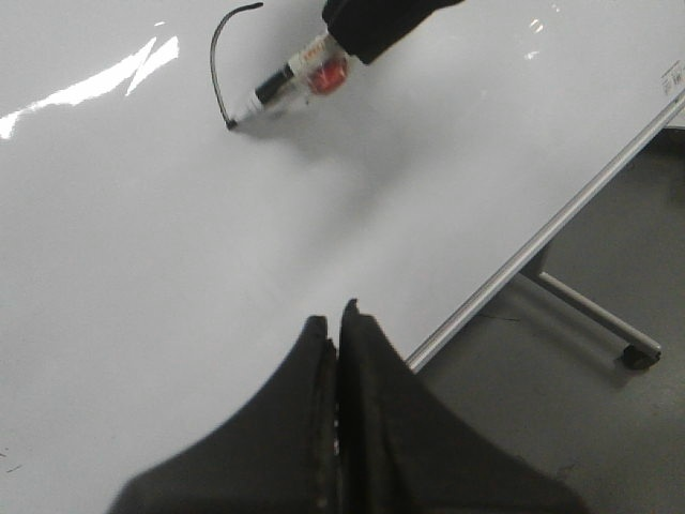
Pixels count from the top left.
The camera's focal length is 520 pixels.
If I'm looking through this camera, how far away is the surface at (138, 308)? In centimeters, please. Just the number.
33.2
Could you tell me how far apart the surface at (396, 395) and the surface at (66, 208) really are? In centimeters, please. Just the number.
28.1
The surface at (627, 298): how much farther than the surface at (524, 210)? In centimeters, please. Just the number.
84.2
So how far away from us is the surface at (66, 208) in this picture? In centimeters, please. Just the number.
30.6
